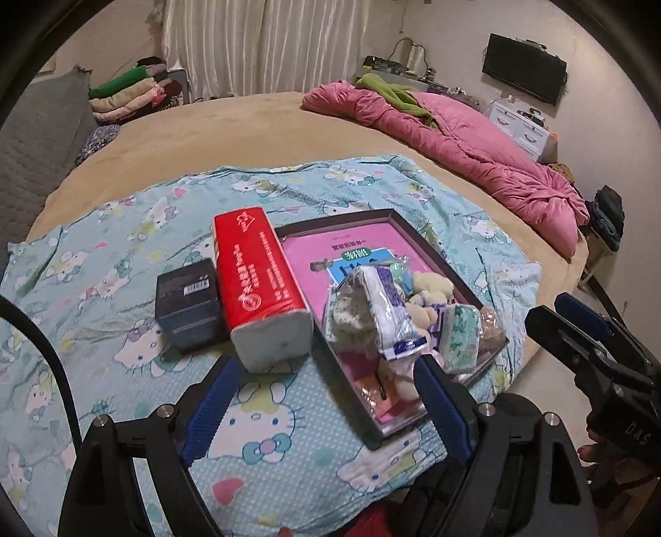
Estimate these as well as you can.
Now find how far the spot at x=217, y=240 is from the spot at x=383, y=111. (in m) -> They're about 0.918 m apart.
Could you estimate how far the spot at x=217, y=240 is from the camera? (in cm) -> Roughly 26.3 cm from the viewpoint.
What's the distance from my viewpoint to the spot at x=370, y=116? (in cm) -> Around 83.3 cm.
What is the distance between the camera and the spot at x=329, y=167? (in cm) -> Estimated at 57.6 cm.
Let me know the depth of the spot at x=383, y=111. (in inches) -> Roughly 31.9 in from the viewpoint.
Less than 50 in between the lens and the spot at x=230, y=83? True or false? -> false
